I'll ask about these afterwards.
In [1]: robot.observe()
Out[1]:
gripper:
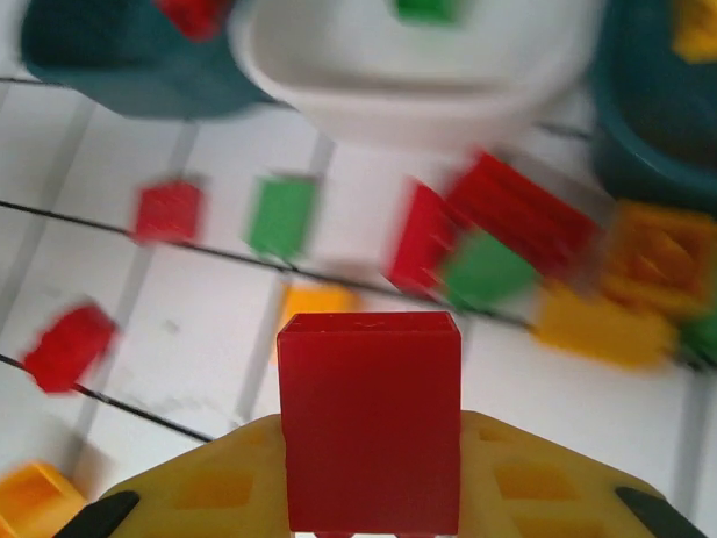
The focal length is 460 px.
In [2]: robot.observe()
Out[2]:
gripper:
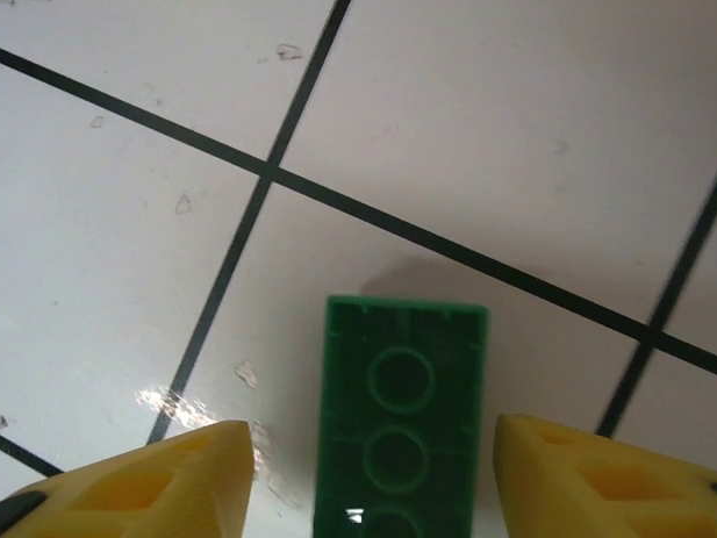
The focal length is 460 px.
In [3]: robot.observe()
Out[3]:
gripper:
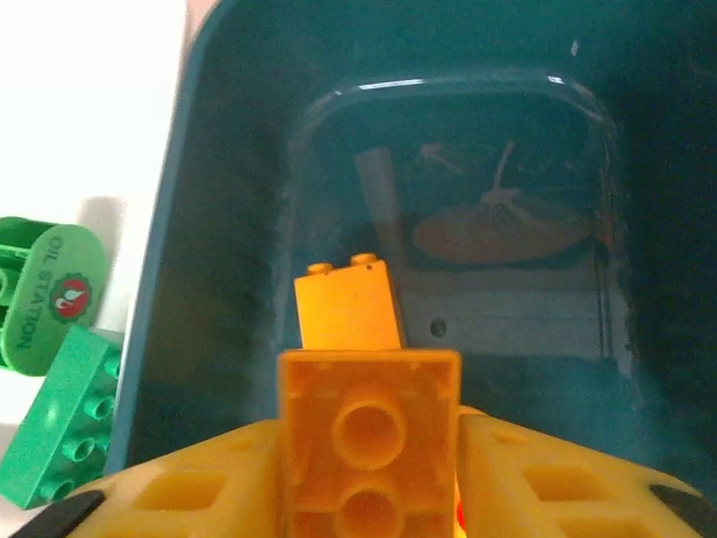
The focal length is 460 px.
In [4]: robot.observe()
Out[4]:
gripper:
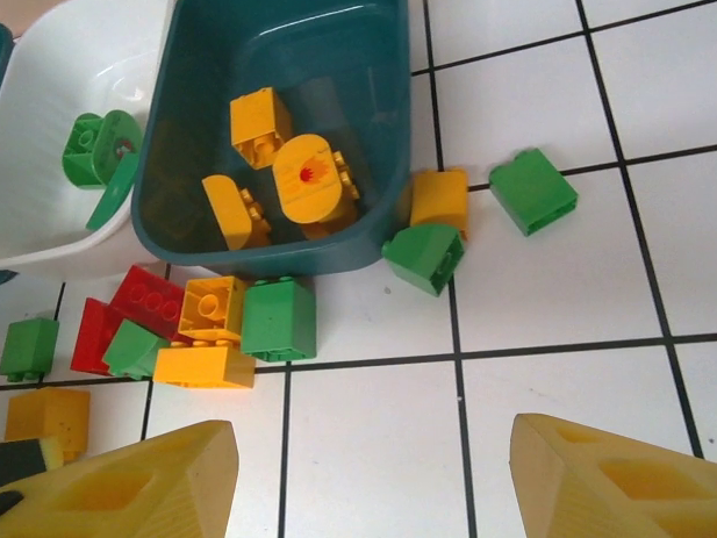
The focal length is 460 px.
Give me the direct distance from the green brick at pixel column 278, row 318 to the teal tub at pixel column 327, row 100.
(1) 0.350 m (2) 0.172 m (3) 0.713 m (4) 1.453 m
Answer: 2
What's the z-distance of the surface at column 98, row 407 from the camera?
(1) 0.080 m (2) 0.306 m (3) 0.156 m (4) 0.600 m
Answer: 2
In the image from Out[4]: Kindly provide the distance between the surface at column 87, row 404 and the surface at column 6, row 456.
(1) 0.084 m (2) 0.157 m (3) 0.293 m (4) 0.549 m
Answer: 1
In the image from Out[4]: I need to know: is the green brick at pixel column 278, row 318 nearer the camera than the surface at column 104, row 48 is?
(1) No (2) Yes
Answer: 2
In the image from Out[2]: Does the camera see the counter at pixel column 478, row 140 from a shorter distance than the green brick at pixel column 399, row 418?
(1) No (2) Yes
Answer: 1
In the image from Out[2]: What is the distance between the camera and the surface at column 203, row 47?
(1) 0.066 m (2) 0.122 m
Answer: 2
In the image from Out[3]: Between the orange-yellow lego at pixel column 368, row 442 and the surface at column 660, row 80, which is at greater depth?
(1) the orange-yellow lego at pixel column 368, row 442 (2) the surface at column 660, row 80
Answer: 2
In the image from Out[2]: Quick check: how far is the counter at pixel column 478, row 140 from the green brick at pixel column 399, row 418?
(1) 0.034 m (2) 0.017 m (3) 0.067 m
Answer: 3
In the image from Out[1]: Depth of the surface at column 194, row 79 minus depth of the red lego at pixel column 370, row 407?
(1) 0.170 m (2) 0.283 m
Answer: 1
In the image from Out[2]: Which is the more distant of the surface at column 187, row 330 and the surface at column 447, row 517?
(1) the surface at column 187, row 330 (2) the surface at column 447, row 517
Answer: 1
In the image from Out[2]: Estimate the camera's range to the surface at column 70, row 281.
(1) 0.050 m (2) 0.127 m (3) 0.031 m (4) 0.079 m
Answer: 2
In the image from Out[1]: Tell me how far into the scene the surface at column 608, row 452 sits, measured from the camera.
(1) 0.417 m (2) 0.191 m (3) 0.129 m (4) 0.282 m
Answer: 2
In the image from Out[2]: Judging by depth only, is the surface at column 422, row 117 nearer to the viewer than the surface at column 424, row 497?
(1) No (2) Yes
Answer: 1
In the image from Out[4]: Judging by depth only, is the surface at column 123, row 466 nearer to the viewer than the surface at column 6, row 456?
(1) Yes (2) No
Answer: 1
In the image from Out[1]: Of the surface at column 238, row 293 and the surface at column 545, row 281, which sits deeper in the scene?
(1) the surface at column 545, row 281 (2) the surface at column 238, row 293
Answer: 2
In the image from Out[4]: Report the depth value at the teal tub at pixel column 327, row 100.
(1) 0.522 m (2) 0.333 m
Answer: 2
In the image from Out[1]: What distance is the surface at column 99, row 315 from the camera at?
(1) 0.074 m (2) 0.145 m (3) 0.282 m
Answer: 3
